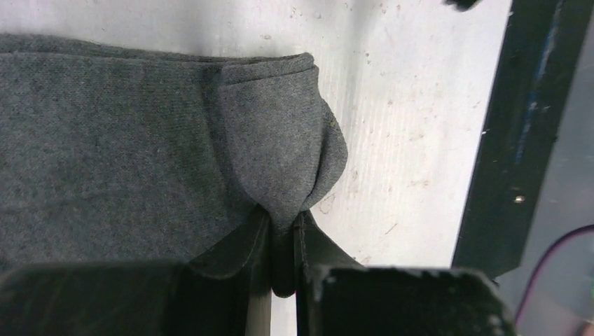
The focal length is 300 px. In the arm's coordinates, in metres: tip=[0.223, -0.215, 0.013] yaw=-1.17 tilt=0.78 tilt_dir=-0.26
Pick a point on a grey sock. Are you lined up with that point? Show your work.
Grey sock: pixel (155, 140)
Where the gripper would land if lowered straight down: (276, 200)
Gap right in the picture ≈ -0.053 m
Gap up in the picture ≈ 0.038 m
Picture right, in the arm's axes = (cos(yaw), sin(yaw)) = (cos(-1.17), sin(-1.17)) = (0.390, -0.921)
Picture up, in the arm's axes = (-sin(yaw), cos(yaw)) = (0.921, 0.390)
Move = gap right * picture right + gap up * picture up = -0.053 * (0.390, -0.921) + 0.038 * (0.921, 0.390) = (0.014, 0.064) m
Goal = tip + move = (0.223, -0.215) + (0.014, 0.064) = (0.237, -0.151) m
Length of the move = sqrt(0.014^2 + 0.064^2) = 0.066 m
Lined up (within 0.02 m)? 0.066 >= 0.02, so no
